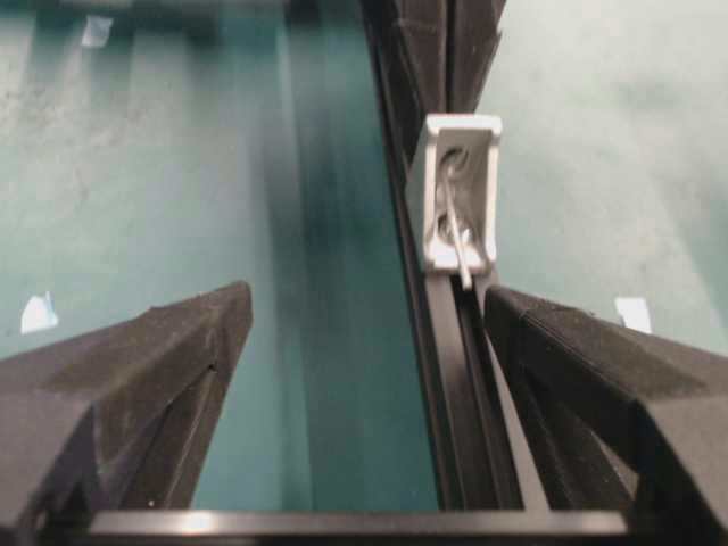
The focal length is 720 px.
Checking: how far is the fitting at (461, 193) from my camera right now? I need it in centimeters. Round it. 19
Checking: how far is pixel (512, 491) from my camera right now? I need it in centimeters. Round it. 15
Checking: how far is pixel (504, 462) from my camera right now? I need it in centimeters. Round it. 16
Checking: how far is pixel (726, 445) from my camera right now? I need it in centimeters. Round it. 9
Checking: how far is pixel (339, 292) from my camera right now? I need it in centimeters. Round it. 22
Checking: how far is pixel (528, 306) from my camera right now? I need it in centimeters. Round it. 14
